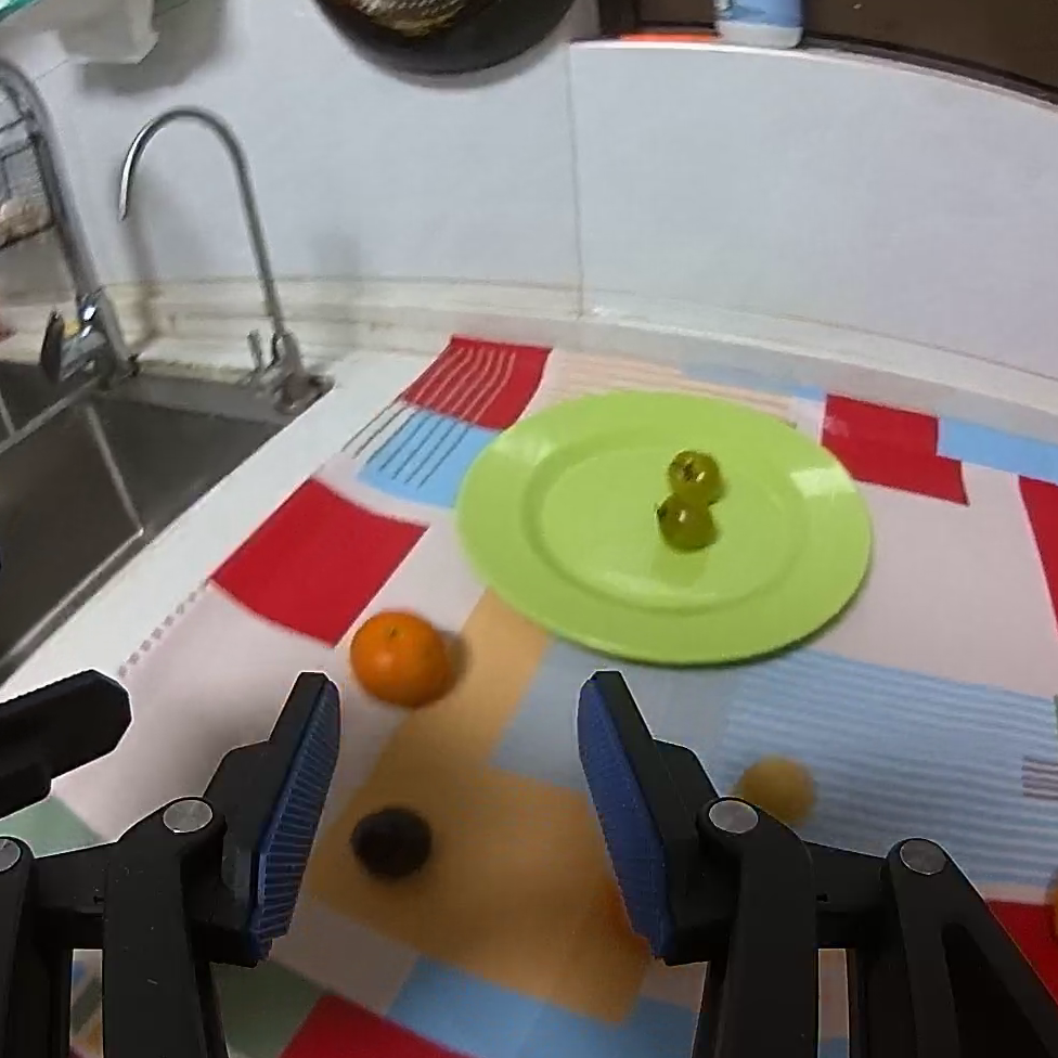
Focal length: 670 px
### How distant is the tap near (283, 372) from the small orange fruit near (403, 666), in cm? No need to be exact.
33 cm.

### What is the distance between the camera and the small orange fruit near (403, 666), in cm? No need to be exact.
26 cm.

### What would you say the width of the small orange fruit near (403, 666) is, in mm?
40 mm.

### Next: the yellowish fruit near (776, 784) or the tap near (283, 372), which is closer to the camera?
The yellowish fruit.

